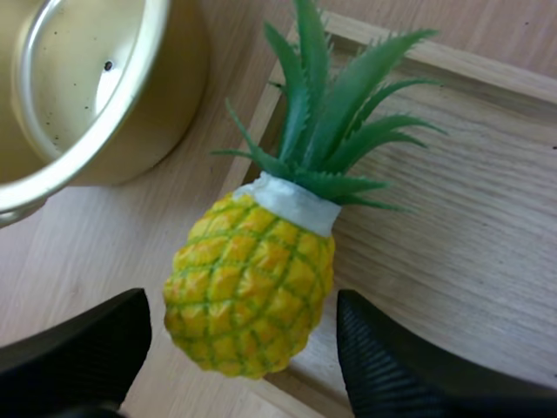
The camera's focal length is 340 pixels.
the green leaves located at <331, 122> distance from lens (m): 0.111
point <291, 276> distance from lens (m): 0.107
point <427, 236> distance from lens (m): 0.143
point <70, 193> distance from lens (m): 0.205
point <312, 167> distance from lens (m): 0.113
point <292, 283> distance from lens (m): 0.107
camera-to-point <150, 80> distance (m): 0.113
